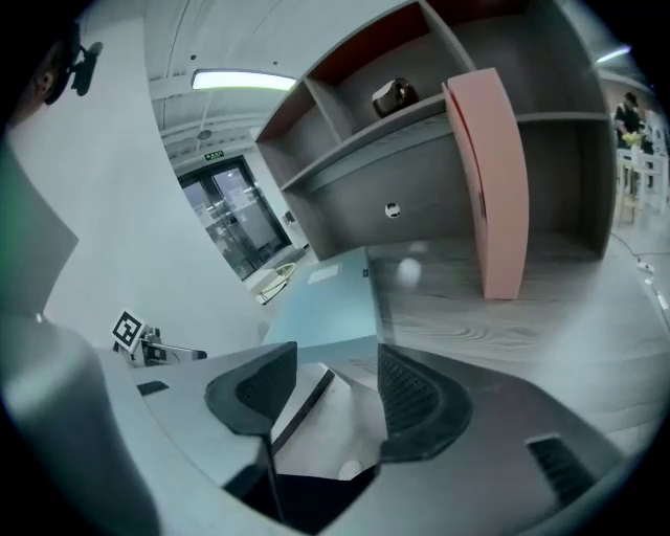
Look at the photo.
camera range to the point at (204,209): 258 cm
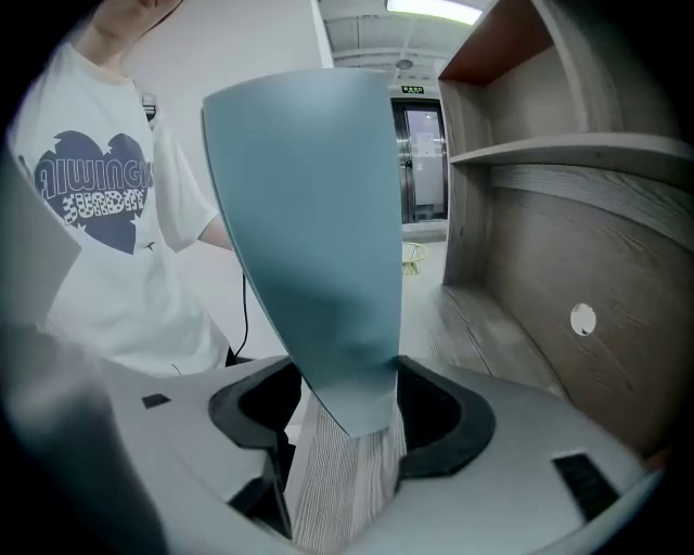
camera range to the point at (418,331): 33 cm
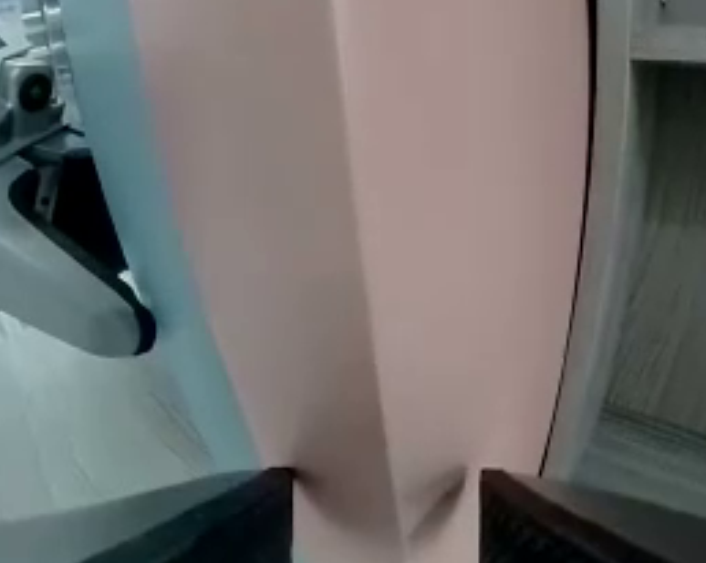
camera range to the point at (116,285): 14 cm
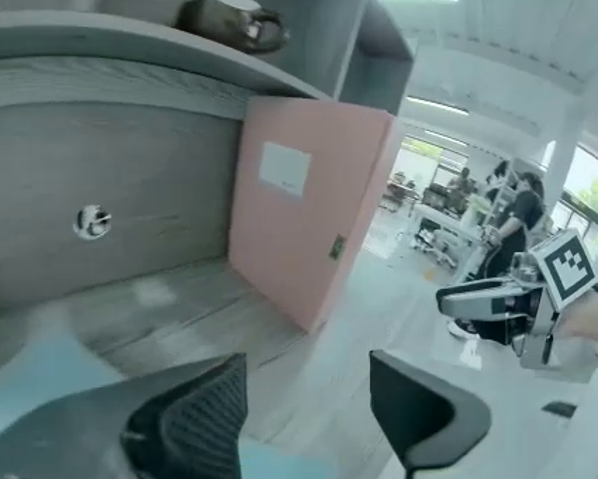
camera range to the point at (332,135): 23 cm
